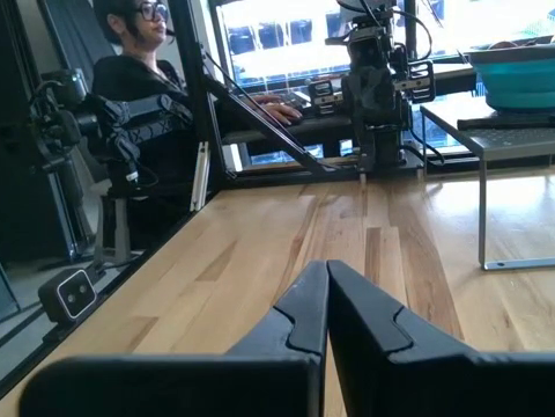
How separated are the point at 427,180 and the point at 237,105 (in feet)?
1.28

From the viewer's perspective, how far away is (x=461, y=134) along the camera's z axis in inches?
16.23

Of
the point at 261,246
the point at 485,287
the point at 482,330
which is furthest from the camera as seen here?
the point at 261,246

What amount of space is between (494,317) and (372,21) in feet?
1.55

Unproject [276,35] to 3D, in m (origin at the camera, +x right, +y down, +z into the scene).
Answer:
(-0.002, -1.482, 3.210)

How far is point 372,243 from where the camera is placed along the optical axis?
0.50 m

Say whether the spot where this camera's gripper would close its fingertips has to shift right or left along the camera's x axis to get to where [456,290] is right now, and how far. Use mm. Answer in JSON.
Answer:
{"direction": "right", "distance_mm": 168}

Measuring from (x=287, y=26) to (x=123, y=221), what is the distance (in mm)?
2795

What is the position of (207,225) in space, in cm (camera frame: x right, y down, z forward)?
(-11.9, 2.9, 64.8)

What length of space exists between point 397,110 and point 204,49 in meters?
0.39

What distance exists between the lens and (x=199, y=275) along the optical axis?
496 mm

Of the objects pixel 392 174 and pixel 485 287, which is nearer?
pixel 485 287

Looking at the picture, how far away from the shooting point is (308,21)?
315.7 cm

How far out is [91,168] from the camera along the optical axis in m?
0.92

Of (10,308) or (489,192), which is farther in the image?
(10,308)

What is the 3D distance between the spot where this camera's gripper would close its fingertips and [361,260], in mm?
366

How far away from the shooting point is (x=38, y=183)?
259.0 cm

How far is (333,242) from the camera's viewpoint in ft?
1.69

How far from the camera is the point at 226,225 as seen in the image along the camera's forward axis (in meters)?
0.63

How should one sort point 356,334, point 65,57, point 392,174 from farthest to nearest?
point 65,57 > point 392,174 > point 356,334

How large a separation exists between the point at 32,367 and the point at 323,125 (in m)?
0.84

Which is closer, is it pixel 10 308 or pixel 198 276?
pixel 198 276

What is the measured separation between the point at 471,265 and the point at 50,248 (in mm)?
2969

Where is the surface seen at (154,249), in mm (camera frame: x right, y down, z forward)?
(-191, 64, 594)

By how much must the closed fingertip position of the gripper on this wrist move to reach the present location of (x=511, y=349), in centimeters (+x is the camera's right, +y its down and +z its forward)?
(17.5, 9.6, 18.6)

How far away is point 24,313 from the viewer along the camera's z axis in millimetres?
2196

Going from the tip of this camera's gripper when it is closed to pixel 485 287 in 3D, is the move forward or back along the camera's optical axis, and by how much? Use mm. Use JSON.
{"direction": "forward", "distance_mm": 262}
